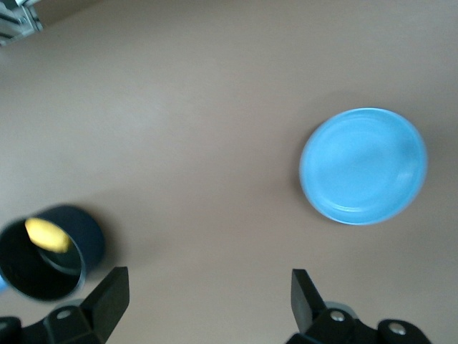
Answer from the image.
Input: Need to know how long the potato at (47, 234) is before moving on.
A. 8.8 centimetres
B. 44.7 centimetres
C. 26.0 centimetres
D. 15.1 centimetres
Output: A
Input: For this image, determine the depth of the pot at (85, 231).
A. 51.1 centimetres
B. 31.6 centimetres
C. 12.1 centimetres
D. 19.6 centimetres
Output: A
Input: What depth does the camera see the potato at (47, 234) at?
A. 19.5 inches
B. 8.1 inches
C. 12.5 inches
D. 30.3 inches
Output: A
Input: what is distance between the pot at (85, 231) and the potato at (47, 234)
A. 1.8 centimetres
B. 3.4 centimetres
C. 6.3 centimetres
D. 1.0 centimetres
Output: C
